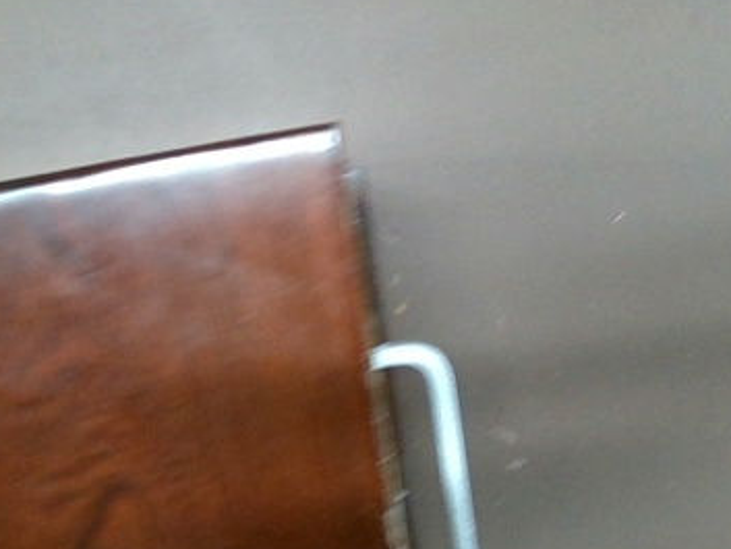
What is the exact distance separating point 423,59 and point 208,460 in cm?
29.7

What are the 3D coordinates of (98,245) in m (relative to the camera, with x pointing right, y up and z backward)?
(-0.095, 0.010, -0.278)

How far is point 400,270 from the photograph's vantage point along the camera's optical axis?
0.500 meters

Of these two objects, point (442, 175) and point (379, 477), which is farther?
point (442, 175)

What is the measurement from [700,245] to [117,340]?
378 millimetres

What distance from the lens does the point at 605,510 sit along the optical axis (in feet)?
1.719

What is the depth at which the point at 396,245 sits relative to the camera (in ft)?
1.638

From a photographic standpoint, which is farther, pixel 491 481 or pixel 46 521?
pixel 491 481

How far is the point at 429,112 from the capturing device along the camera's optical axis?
0.496 m

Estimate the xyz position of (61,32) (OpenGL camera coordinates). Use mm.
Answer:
(-181, 144, -471)

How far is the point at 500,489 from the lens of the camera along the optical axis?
516 mm

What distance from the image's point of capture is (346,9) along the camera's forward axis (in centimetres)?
48.7

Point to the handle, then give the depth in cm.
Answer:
[456,506], 38.3 cm

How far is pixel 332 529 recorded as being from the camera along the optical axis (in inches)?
11.53

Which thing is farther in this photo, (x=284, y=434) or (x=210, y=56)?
(x=210, y=56)

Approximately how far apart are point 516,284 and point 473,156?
8.2cm

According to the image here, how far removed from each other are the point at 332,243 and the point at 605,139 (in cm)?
27.8

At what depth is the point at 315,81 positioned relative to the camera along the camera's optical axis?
1.599 feet
